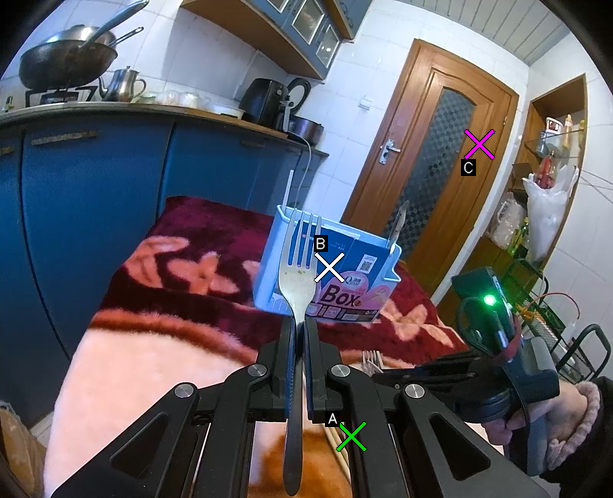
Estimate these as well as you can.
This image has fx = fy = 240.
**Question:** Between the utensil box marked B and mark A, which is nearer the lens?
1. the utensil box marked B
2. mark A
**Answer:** 2

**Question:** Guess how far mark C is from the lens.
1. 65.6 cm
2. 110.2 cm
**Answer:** 2

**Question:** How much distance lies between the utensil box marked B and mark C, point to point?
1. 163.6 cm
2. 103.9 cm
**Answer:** 1

